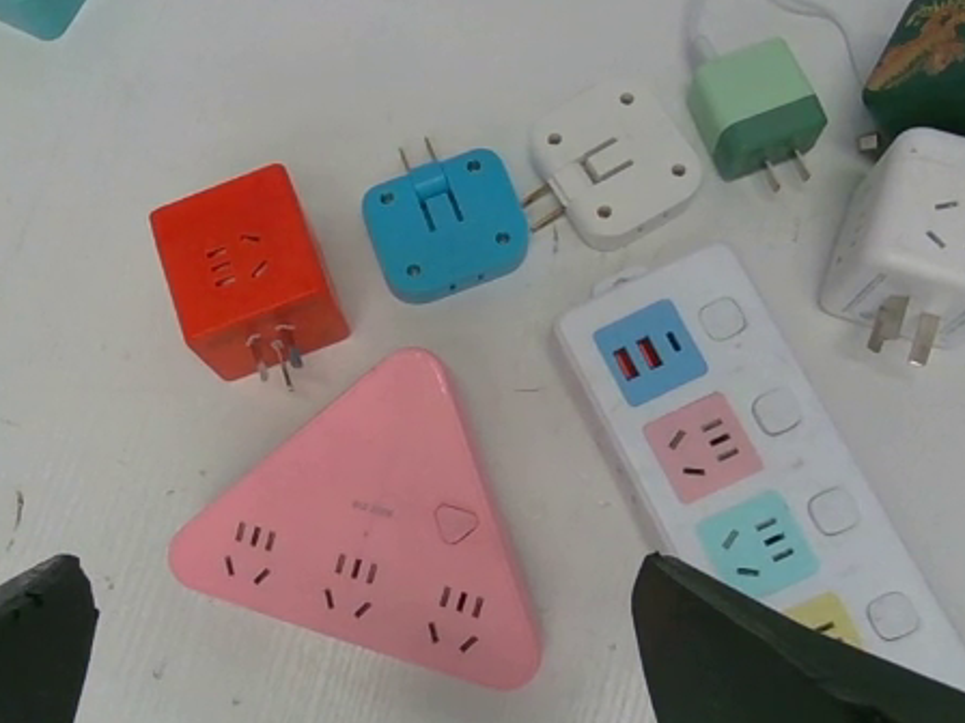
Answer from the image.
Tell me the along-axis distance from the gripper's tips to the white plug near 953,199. 20.1 cm
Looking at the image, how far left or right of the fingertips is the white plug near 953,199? 20.8 cm right
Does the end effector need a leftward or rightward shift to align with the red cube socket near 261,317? Left
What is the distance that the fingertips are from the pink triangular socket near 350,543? 20.7 cm
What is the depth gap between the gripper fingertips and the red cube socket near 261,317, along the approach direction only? 18.8 cm
